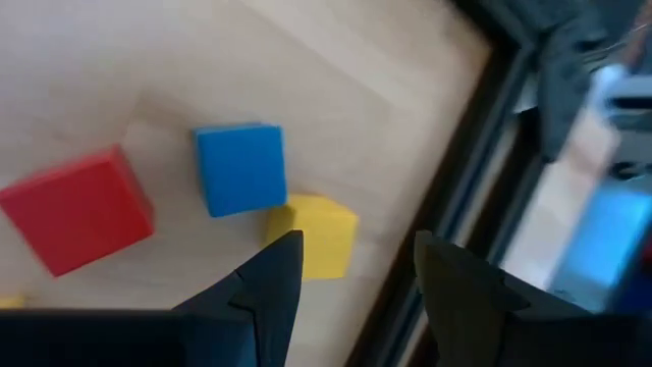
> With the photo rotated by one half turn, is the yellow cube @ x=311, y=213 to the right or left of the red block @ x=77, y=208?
left
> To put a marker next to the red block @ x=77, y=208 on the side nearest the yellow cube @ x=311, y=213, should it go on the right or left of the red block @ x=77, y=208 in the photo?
right
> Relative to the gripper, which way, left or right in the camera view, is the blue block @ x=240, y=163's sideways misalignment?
left
